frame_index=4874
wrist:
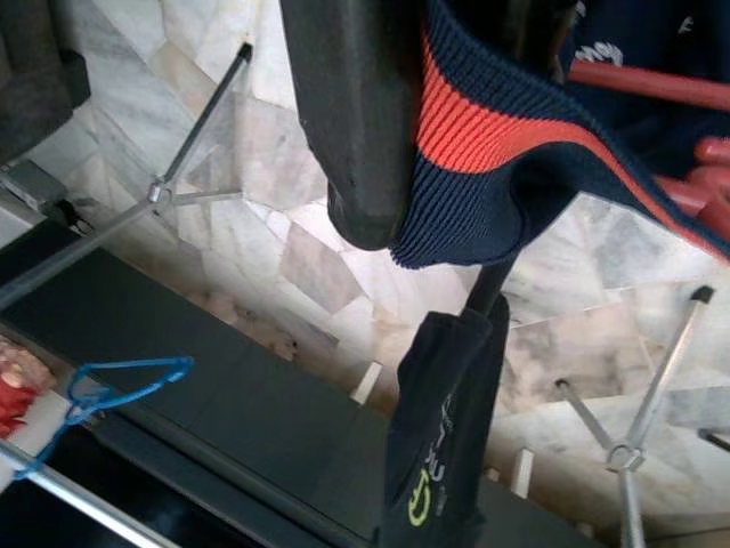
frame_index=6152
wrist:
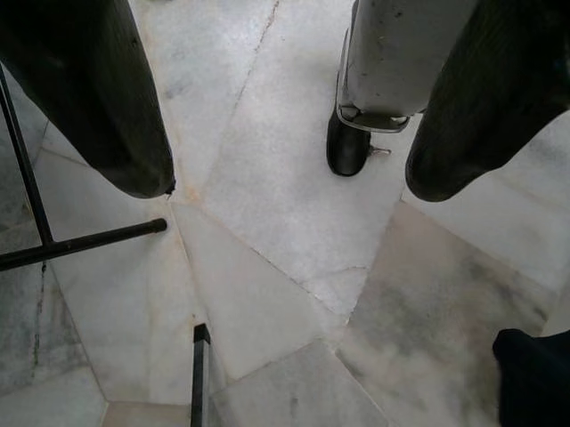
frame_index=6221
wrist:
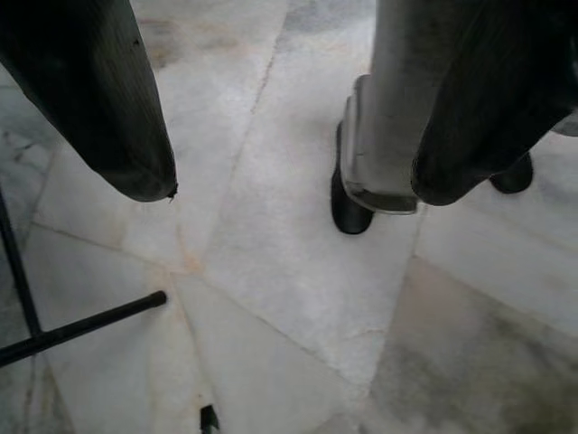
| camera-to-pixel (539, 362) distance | 512 millimeters |
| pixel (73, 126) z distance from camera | 64 millimeters |
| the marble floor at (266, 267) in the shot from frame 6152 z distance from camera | 590 millimeters |
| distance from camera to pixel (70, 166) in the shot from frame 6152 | 599 millimeters |
